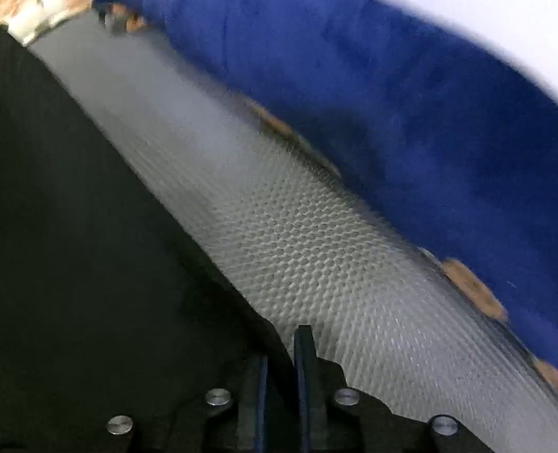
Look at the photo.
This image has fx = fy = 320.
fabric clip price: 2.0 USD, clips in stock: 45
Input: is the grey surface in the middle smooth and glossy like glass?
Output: No, it has a fine bumpy texture.
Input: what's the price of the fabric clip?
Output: The fabric clip costs 2.0 USD.
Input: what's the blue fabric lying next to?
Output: The blue fabric is next to the grey textured surface.
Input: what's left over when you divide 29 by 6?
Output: The remainder is 5.
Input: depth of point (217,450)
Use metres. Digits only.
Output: 0.060
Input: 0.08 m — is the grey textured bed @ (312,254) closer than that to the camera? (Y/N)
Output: N
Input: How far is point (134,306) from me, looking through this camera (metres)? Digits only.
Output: 0.162
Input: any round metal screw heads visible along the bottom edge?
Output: Yes, there are.
